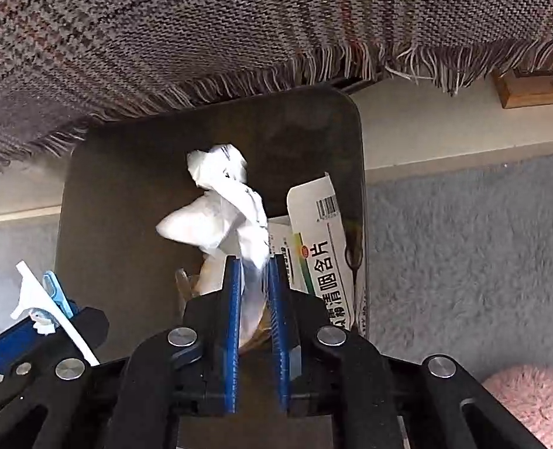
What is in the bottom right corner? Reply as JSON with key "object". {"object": "pink fluffy item"}
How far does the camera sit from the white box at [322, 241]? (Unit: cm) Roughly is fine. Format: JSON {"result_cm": 16}
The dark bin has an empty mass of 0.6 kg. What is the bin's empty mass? The bin's empty mass is 0.6 kg.
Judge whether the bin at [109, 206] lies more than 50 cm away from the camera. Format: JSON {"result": false}
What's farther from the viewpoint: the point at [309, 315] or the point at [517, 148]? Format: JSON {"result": "point at [517, 148]"}
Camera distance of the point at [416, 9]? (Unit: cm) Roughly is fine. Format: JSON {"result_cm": 11}
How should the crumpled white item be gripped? Gently, to avoid tearing it.
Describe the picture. A black gripper is over a dark bin holding a crumpled white item and a box with Chinese text, with a fringed woven fabric above and grey carpet to the right.
